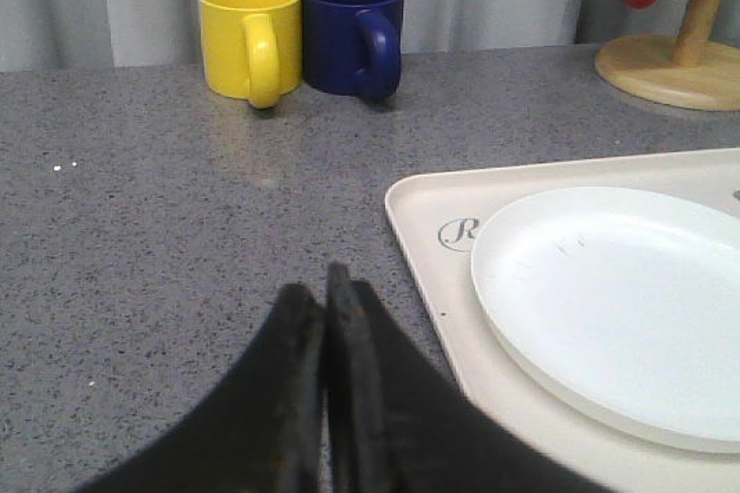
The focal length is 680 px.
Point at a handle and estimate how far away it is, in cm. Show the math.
Pixel: (263, 68)
Endpoints: (259, 14), (266, 107)
Size in pixels = √((266 − 259)² + (107 − 14)²) = 93 px
Physical size ≈ 7.4 cm
Depth = focal length × physical size / size in pixels = 680 × 7.4 / 93 = 54.1 cm
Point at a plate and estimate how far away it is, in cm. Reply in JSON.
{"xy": [621, 294], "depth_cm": 37.1}
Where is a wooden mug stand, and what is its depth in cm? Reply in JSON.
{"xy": [686, 71], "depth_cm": 60.7}
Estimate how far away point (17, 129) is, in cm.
53.7
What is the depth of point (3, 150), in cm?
50.9
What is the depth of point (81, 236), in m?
0.418
